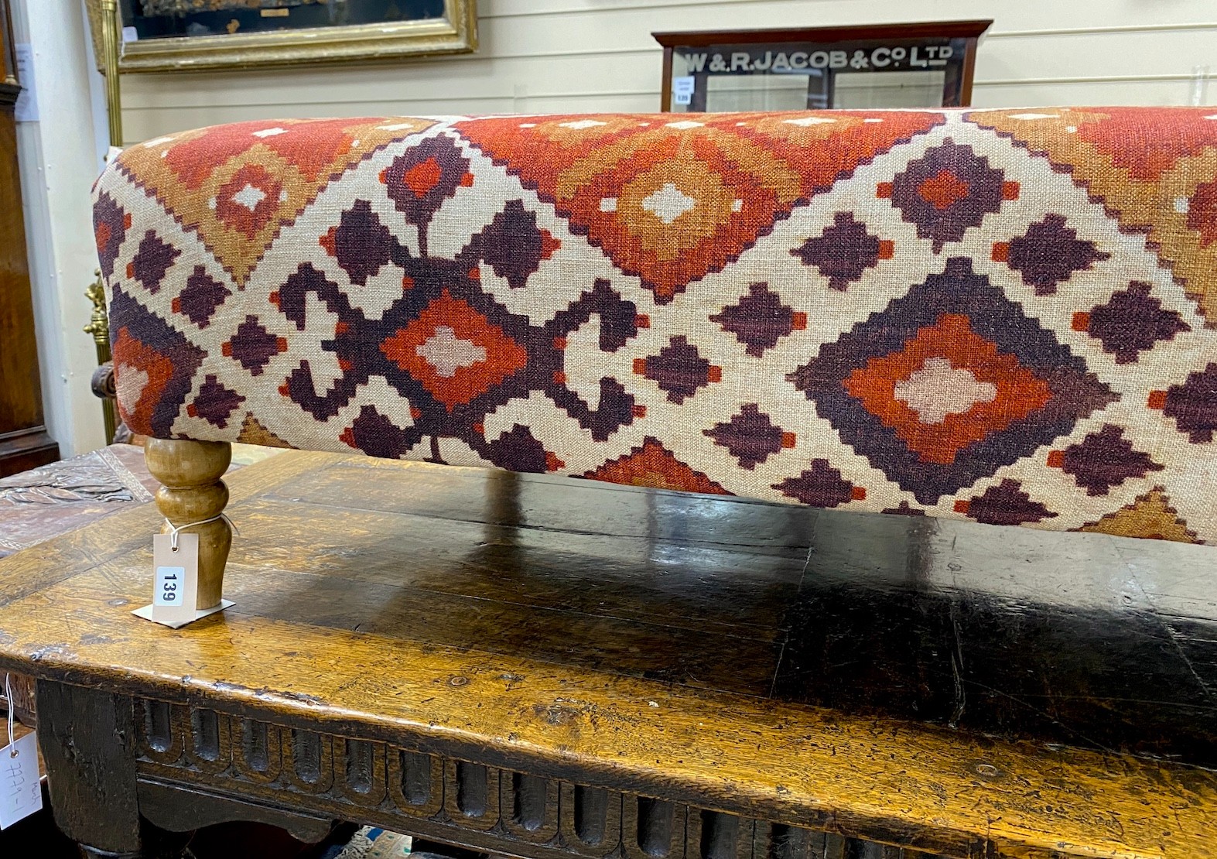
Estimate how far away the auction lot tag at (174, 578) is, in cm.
81.2
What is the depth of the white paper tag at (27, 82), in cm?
242.8
